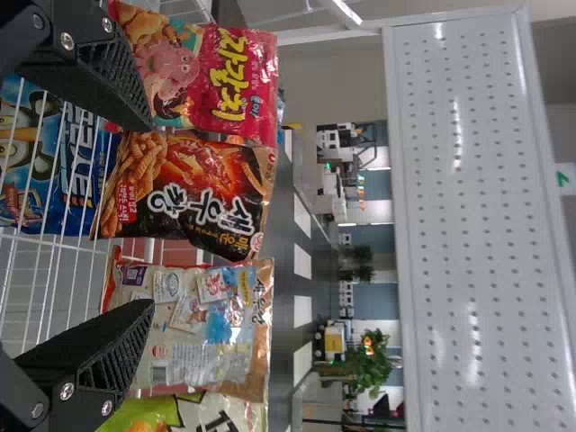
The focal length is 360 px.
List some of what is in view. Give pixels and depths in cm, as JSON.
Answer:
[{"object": "beige bag", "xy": [199, 325], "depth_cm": 38.6}, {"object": "black-orange bag", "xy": [193, 193], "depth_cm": 43.0}, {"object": "perforated white panel", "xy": [477, 217], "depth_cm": 42.6}]

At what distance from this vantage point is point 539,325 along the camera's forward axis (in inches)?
15.36

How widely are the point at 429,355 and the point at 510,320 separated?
0.099 m

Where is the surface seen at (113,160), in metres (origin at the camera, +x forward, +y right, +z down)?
(0.475, -0.240, -0.072)

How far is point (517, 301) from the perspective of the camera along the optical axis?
0.399 metres

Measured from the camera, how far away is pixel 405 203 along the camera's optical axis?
44.5 cm

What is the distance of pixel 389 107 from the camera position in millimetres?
474

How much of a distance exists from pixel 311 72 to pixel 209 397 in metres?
2.002

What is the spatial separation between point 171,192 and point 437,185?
0.327 meters

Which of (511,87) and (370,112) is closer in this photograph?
(511,87)

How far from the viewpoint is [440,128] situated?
17.98 inches

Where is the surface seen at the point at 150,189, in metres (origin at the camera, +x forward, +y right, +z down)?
(0.423, -0.169, -0.029)

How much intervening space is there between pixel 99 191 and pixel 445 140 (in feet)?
1.497

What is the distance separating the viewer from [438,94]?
18.35 inches

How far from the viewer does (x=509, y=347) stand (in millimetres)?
390

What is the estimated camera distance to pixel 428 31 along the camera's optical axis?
0.488 meters

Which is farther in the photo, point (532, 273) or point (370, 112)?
point (370, 112)
